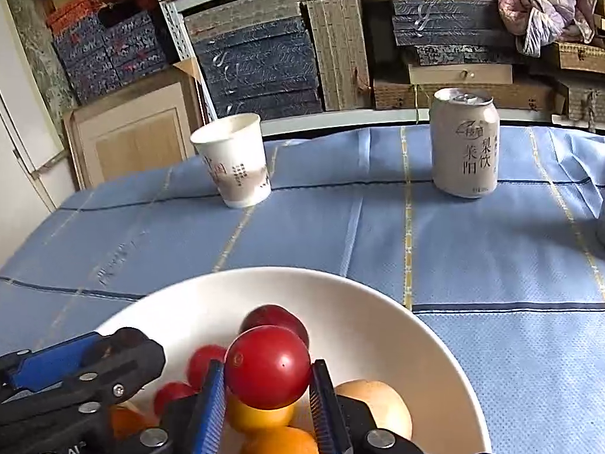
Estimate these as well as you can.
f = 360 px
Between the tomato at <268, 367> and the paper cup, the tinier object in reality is the tomato.
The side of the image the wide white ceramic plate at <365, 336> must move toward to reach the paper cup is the left.
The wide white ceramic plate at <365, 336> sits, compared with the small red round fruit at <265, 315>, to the right in the photo.
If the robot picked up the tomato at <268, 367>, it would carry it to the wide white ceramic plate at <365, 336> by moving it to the right in the frame.
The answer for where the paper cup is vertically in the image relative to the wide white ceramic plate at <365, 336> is up.
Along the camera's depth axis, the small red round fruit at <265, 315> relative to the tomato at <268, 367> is farther.
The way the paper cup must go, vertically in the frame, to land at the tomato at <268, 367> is down.
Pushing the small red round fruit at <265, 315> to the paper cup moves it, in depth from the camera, farther
